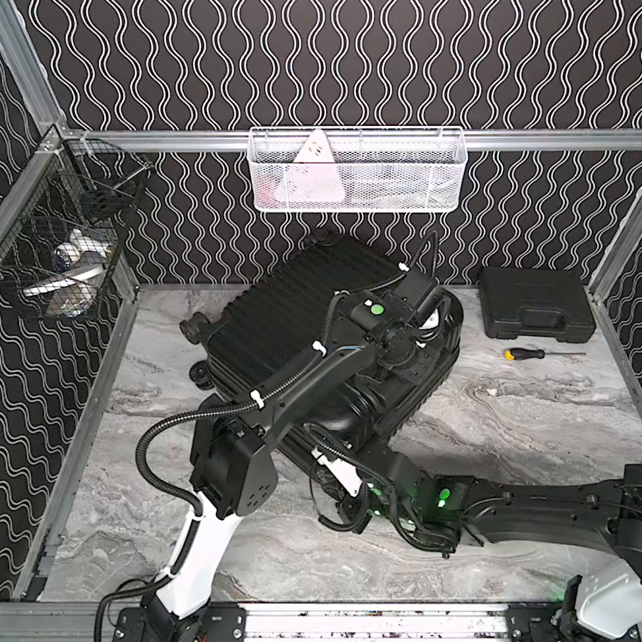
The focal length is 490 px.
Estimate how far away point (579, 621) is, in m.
0.636
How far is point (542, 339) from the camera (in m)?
1.120
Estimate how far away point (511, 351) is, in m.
1.079
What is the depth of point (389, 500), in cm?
62.8
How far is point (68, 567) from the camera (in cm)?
82.3
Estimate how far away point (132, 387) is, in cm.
104.6
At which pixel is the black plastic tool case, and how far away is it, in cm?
(546, 303), 112.6 cm
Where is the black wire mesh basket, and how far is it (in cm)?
(57, 252), 85.5 cm
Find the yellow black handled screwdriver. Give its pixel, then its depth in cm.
(512, 353), 107.7 cm
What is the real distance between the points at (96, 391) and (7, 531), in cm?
34.0
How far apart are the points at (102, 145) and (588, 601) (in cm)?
108.1
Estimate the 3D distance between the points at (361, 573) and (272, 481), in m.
0.367
